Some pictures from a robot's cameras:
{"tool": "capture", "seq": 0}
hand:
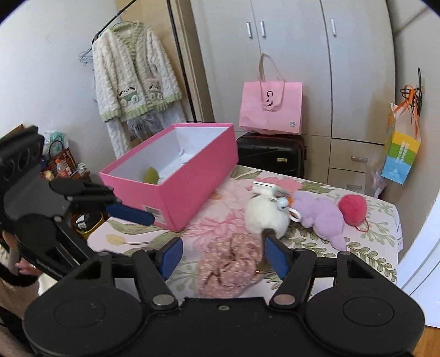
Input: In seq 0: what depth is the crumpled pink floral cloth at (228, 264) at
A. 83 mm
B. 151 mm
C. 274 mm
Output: C
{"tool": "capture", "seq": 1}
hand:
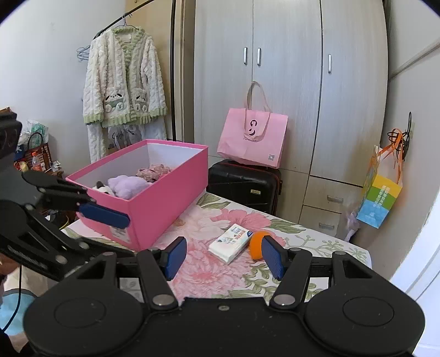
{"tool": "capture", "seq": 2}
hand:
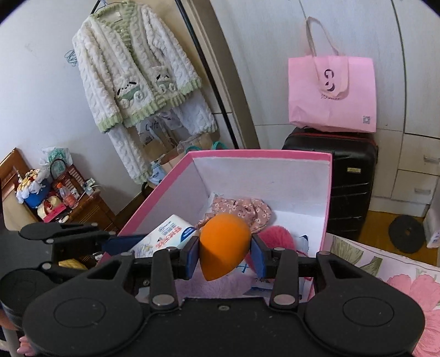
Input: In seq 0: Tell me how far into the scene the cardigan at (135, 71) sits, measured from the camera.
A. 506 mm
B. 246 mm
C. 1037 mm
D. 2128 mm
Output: C
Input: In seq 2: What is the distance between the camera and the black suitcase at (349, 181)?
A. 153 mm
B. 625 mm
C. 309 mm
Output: B
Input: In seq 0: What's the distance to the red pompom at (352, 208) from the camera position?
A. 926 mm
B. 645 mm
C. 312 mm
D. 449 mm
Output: C
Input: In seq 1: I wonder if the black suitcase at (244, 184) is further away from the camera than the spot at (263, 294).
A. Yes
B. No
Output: A
